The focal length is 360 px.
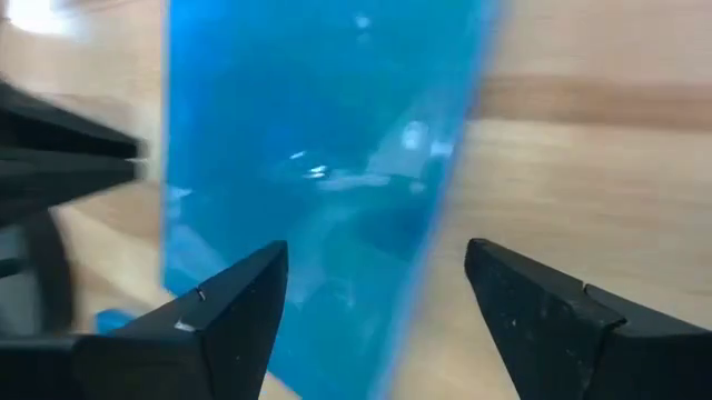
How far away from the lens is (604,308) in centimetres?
6.7

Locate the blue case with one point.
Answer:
(312, 132)

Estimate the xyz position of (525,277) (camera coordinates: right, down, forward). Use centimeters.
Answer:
(4.0, 1.8, 8.3)

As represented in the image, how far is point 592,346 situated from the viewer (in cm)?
6.5

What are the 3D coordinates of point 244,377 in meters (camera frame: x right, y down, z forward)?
(-0.022, 0.036, 0.073)

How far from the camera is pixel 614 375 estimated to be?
6.0 centimetres

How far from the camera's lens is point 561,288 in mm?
76

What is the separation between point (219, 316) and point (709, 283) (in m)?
0.120

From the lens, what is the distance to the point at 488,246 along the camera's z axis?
10.3 centimetres

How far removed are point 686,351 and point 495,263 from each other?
0.046m

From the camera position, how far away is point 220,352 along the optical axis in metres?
0.062

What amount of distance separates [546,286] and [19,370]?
85 millimetres

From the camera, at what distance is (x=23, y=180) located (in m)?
0.146

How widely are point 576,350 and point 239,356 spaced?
65mm

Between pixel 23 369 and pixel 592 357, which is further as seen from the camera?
pixel 592 357

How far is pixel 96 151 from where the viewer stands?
6.57 inches
